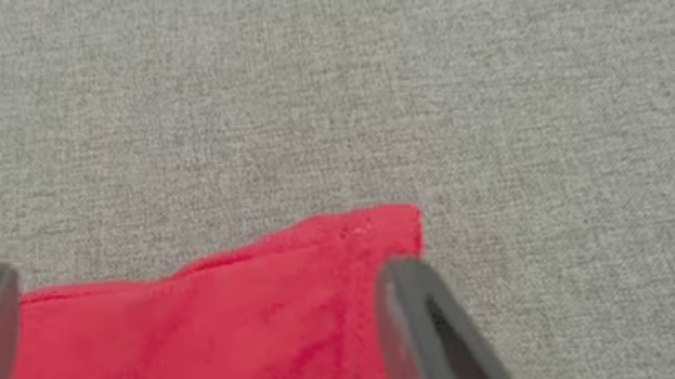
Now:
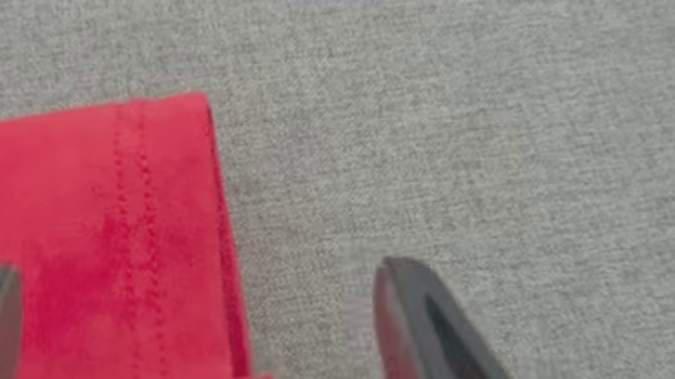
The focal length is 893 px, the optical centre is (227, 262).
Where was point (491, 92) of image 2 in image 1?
out of view
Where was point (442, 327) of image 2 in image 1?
on the gripper
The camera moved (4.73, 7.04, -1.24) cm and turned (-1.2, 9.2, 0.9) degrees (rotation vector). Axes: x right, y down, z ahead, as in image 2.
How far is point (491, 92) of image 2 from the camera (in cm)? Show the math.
In image 1: out of view, so can't triangulate
Estimated depth ≈ 19.8 cm
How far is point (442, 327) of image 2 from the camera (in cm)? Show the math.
In image 1: it moves with the camera, so can't triangulate
Estimated depth ≈ 9.5 cm
